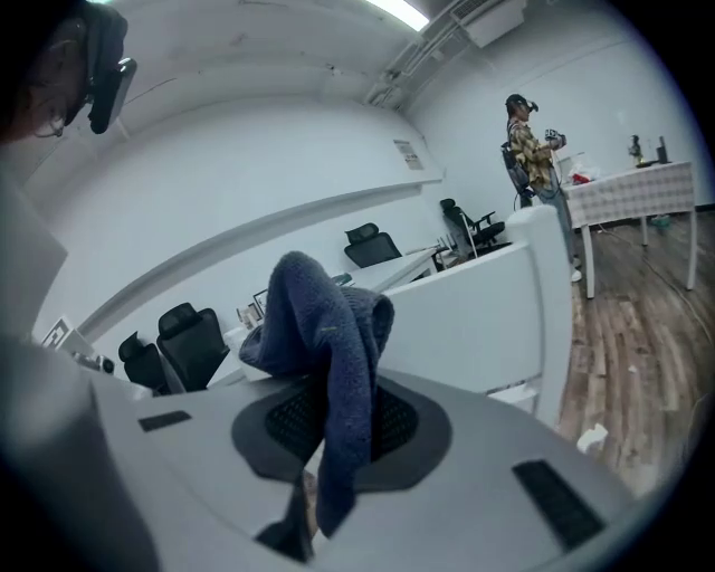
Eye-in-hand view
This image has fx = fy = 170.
Between the surface at (284, 218) and the surface at (194, 314), the one lying at greater depth is the surface at (284, 218).
distance from the surface at (263, 234) to the surface at (194, 314) is roughly 81 centimeters
Judging by eye, the surface at (393, 172) is 182 centimeters from the camera.
Of the surface at (465, 201) and the surface at (381, 135), the camera is farther from the surface at (465, 201).
